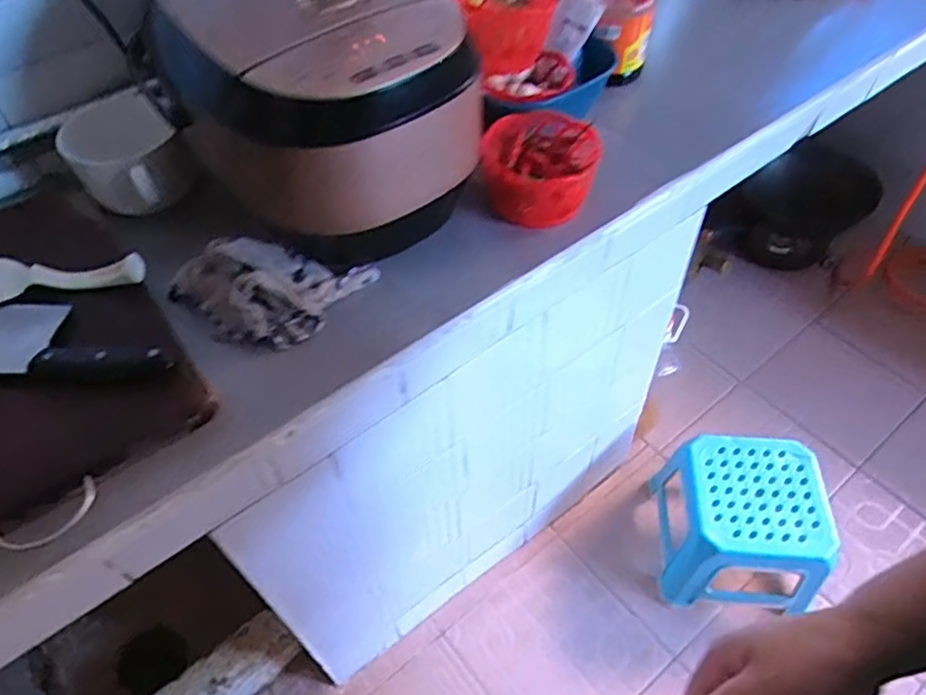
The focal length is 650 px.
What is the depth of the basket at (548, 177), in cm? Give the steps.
Opposite edges: (479, 162), (601, 162)
Real span ~ 13.8 cm
Span in pixels = 601 - 479 = 122 px
Depth = focal length * real span / span in pixels = 650 * 13.8 / 122 = 73.5 cm
